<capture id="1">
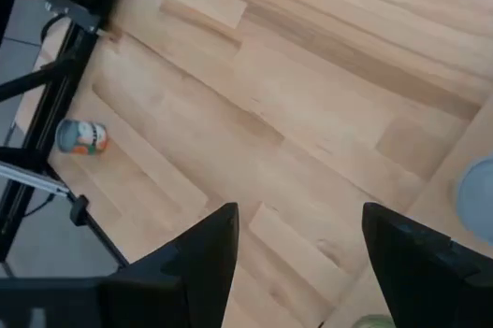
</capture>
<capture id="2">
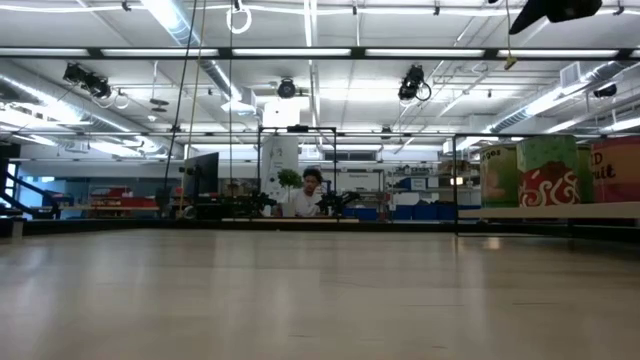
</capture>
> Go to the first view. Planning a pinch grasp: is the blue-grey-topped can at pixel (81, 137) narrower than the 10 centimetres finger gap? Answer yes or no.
Yes
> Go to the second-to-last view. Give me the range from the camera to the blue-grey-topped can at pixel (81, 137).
Approx. 53.6 centimetres
